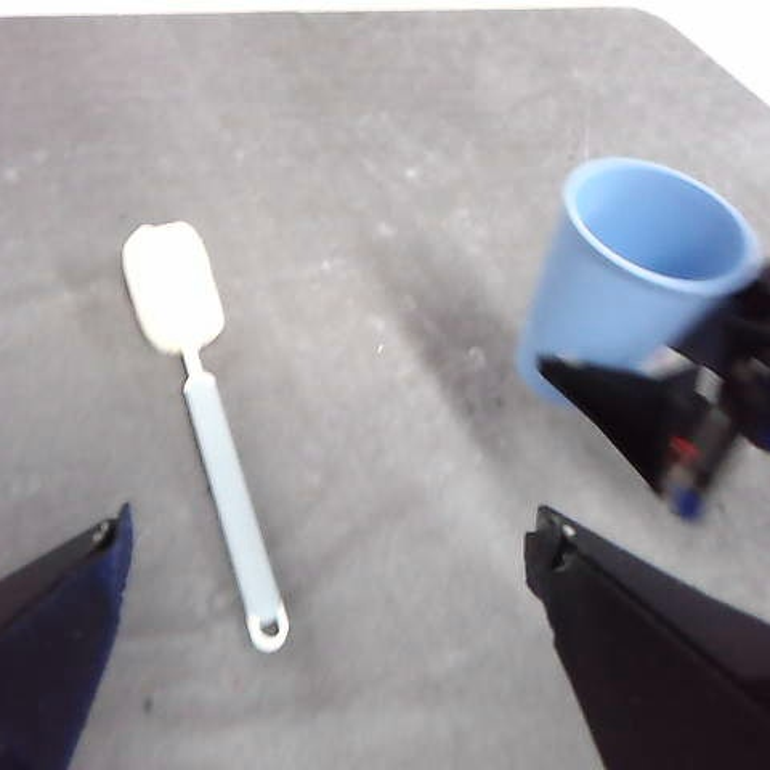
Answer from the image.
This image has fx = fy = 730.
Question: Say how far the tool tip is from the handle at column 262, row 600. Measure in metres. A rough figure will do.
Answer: 0.27 m

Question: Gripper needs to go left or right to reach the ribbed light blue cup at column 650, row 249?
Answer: Right

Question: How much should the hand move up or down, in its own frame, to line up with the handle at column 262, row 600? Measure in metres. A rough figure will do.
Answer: Down 0.17 m

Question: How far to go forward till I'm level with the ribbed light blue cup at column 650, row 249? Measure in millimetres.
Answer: 269 mm

